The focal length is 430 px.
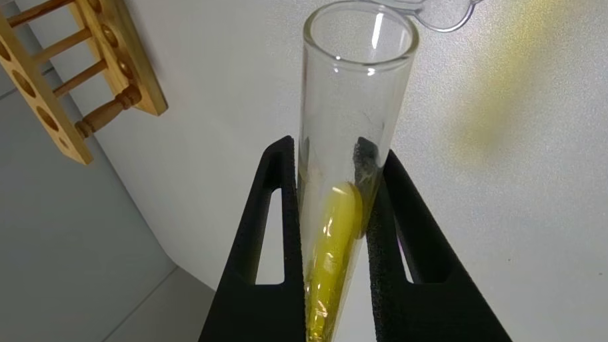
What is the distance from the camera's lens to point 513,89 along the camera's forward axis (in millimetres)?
176

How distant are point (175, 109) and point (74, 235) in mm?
340

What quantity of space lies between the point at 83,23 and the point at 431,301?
1.181ft

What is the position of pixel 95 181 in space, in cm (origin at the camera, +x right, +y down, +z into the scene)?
(-29.4, 1.5, 59.5)

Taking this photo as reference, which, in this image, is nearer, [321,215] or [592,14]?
[321,215]

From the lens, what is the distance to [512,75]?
17.2 centimetres

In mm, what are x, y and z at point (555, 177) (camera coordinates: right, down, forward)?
(110, 3, 191)

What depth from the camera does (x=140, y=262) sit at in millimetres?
708

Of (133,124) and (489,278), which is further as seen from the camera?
(133,124)

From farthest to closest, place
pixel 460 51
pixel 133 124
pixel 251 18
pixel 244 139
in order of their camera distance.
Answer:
1. pixel 133 124
2. pixel 244 139
3. pixel 251 18
4. pixel 460 51

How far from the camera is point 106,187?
2.006 ft

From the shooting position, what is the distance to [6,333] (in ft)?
1.82

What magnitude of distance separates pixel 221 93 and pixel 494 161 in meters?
0.19

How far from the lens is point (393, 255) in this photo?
0.09m

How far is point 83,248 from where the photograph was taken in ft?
2.01

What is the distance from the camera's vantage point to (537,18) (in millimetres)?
153

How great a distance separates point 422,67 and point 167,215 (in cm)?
47.4

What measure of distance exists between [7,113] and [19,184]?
0.09m

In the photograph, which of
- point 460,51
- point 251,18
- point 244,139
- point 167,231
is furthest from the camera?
point 167,231

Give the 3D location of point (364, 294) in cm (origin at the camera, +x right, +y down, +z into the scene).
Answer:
(5.1, 10.5, 36.9)

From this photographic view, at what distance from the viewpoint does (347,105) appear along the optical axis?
0.09 metres

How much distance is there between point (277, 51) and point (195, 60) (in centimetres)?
8.5

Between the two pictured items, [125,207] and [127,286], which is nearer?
[125,207]
